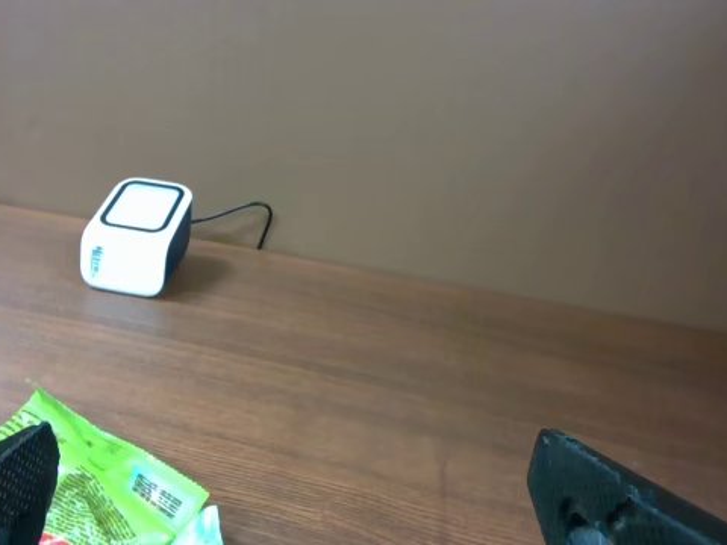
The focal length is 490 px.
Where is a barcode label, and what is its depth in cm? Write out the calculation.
Location: (158, 497)
Opposite edges: (133, 476), (179, 511)
Size in pixels = √((179 - 133)² + (511 - 476)²) = 58 px
Actual size ≈ 3.2 cm
Depth = focal length × actual size / size in pixels = 490 × 3.2 / 58 = 27.0 cm
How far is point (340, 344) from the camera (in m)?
0.467
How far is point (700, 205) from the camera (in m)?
0.535
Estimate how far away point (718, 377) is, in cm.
49.4
